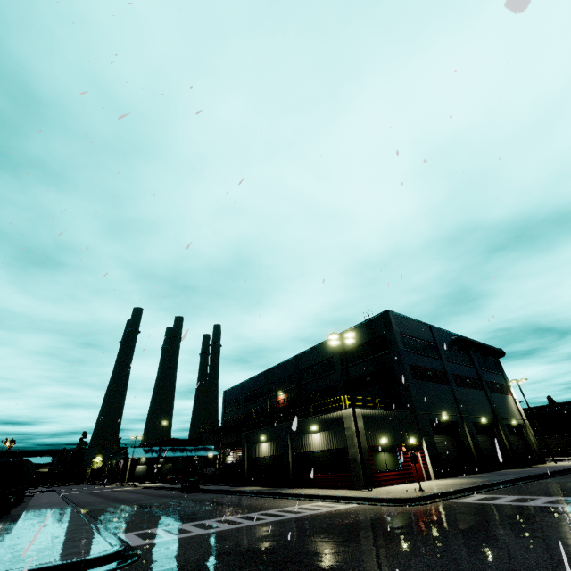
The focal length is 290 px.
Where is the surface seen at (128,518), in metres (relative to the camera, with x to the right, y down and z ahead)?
(-8.01, 11.94, 14.61)

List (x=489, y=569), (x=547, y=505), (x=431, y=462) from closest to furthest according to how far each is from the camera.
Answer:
(x=489, y=569) < (x=547, y=505) < (x=431, y=462)

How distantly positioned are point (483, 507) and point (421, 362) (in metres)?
19.0

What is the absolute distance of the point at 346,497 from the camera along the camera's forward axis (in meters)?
15.5

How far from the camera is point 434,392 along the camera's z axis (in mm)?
28328

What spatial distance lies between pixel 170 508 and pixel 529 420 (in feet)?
274

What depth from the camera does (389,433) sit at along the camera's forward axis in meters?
22.1

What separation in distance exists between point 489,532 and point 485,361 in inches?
1523

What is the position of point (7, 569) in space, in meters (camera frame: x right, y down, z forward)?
(-6.12, 6.26, 6.29)

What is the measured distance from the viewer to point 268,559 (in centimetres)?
677

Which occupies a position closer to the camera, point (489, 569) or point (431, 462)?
point (489, 569)

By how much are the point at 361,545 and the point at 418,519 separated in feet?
13.3

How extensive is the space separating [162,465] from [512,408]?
78904 mm

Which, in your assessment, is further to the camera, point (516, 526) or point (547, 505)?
point (547, 505)

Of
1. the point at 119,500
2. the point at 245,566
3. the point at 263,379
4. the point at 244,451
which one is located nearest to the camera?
the point at 245,566

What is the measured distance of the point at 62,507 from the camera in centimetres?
1983

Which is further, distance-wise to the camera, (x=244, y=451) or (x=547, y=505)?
(x=244, y=451)

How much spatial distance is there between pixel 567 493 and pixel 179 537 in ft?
57.3

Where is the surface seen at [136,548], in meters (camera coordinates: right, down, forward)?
(-4.52, 7.95, 8.64)

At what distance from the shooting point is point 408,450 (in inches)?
639

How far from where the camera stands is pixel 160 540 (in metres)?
9.48

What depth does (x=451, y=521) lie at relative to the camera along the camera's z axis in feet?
31.0

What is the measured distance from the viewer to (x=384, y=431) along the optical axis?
21891mm
